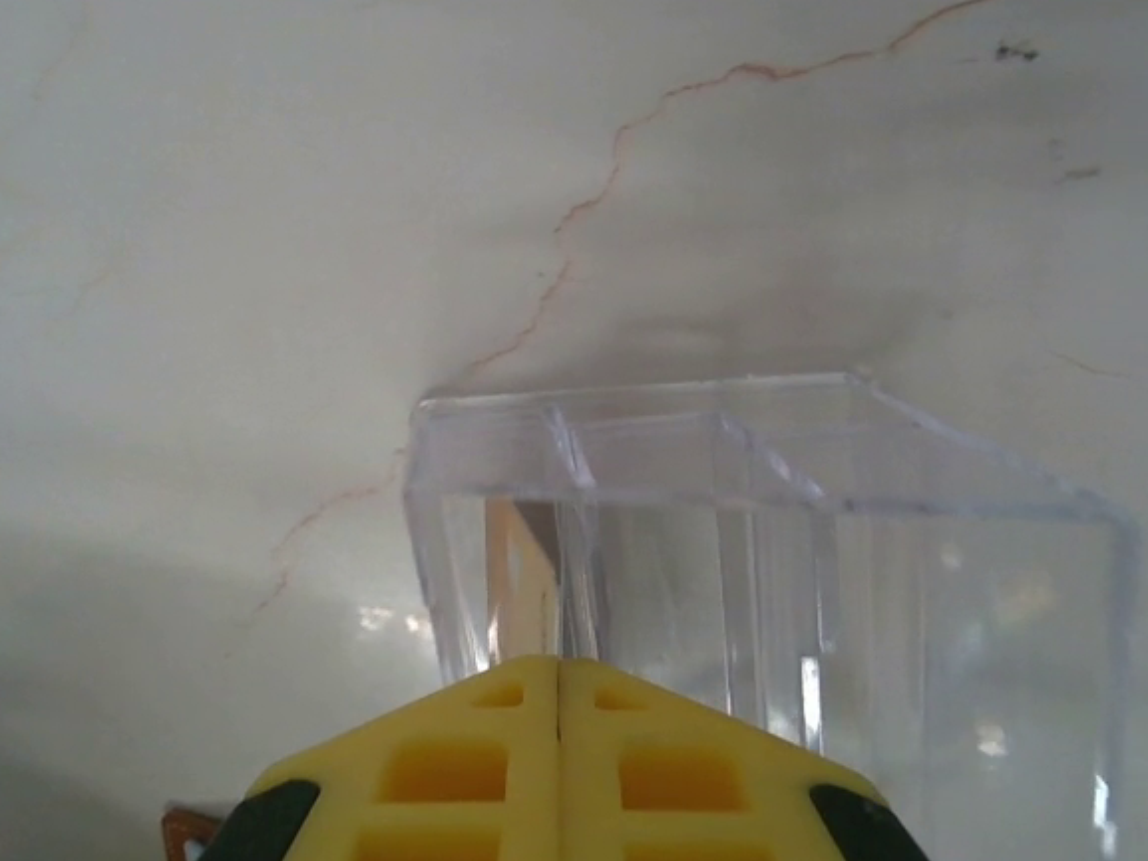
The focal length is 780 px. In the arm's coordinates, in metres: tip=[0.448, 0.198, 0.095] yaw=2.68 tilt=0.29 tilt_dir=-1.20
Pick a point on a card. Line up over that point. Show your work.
Card: at (524, 575)
Spot straight below the gripper: (637, 481)
Offset right in the picture ≈ -0.026 m
Offset up in the picture ≈ -0.027 m
Picture right, in the arm's axes = (cos(yaw), sin(yaw)) = (cos(2.68), sin(2.68)) = (-0.895, 0.445)
Picture up, in the arm's axes = (-sin(yaw), cos(yaw)) = (-0.445, -0.895)
Move = offset right × picture right + offset up × picture up = -0.026 × (-0.895, 0.445) + (-0.027) × (-0.445, -0.895) = (0.035, 0.013) m
Goal = tip + move = (0.448, 0.198) + (0.035, 0.013) = (0.483, 0.211) m
Length of the move = √(0.035² + 0.013²) = 0.037 m
Already lined up (within 0.02 m)? 0.037 ≥ 0.02, so no
